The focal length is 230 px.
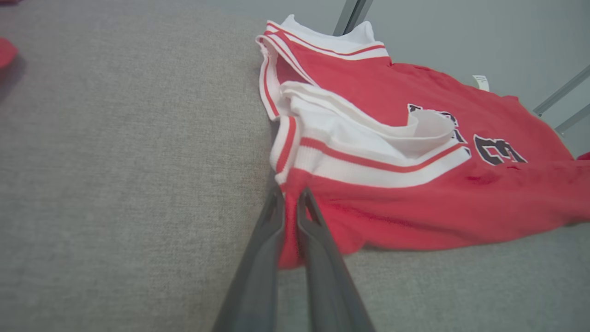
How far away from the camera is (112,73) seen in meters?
0.139

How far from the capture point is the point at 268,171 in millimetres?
131

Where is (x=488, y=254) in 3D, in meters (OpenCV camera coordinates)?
(0.133, 0.053, 0.149)

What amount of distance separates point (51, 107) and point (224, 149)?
0.093m

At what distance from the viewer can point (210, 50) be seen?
186 millimetres

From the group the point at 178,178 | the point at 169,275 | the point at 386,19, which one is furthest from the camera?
the point at 386,19

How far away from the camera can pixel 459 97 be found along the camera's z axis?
0.276m

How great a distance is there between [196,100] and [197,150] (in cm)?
4.2

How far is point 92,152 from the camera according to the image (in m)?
0.107

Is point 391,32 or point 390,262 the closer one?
point 390,262

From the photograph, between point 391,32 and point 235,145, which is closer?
point 235,145

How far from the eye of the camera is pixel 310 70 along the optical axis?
20.0 centimetres

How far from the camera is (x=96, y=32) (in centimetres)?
15.8

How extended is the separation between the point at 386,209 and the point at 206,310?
0.328 feet

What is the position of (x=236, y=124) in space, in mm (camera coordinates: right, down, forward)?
(-37, -33, 144)

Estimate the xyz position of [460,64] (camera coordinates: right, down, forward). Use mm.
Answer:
(542, -367, 715)

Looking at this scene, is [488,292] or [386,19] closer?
[488,292]

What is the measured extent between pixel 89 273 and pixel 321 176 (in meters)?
0.102

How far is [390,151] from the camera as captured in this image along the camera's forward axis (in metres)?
0.131

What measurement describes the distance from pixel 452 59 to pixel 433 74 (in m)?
0.578

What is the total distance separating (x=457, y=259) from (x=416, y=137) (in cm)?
8.3

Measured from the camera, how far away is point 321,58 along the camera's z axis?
21.3 cm

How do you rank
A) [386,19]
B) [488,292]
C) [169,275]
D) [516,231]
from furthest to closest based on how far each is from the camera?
[386,19] > [516,231] > [488,292] > [169,275]
